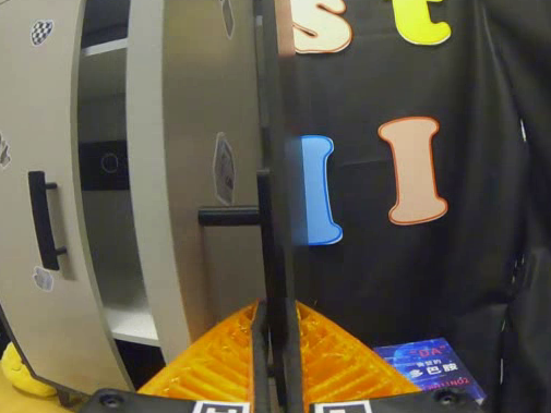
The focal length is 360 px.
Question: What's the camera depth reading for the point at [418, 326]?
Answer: 97.9 cm.

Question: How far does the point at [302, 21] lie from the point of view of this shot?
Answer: 88.3 cm.

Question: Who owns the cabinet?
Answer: Can't tell from the photo

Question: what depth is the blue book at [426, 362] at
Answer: 63.1 cm.

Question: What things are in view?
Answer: Cabinet doors, handles, stickers, letter cutouts, dark sheet, orange gripper fingers, blue book, something yellow

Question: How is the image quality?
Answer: The photo is fairly soft and low in resolution, but the main objects are easy to make out.

